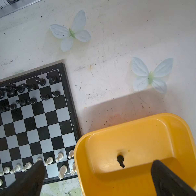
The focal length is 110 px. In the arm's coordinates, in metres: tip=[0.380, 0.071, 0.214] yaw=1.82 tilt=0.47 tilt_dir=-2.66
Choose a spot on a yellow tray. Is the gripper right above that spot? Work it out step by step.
Yellow tray: pixel (182, 129)
Where the gripper would land: (104, 128)
Error right in the picture ≈ 0.162 m
Error up in the picture ≈ -0.001 m
Picture right, in the arm's axes = (cos(yaw), sin(yaw)) = (cos(1.82), sin(1.82)) = (-0.247, 0.969)
Picture up, in the arm's axes = (-sin(yaw), cos(yaw)) = (-0.969, -0.247)
Move = error right * picture right + error up * picture up = 0.162 * (-0.247, 0.969) + (-0.001) * (-0.969, -0.247) = (-0.039, 0.157) m
New position = tip + move = (0.380, 0.071) + (-0.039, 0.157) = (0.341, 0.228) m
Distance to move = sqrt((-0.039)^2 + 0.157^2) = 0.162 m
Lined up (within 0.02 m)? 0.162 >= 0.02, so no
